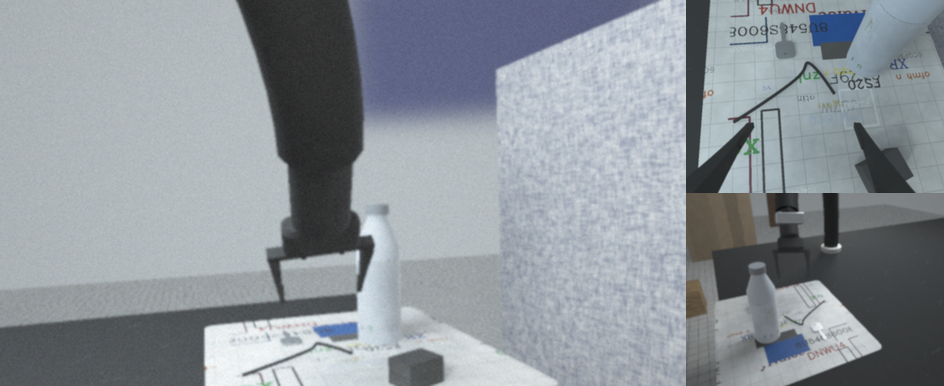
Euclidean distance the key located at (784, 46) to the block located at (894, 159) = 18.8 cm.
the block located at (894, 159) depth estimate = 17.6 cm.
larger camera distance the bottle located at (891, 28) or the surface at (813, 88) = The surface at (813, 88).
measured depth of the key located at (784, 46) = 23.4 cm.
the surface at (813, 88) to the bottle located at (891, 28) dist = 11.0 cm.
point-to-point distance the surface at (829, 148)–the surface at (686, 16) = 26.4 cm.
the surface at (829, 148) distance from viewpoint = 19.9 cm.
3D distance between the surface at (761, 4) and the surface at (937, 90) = 27.6 cm.
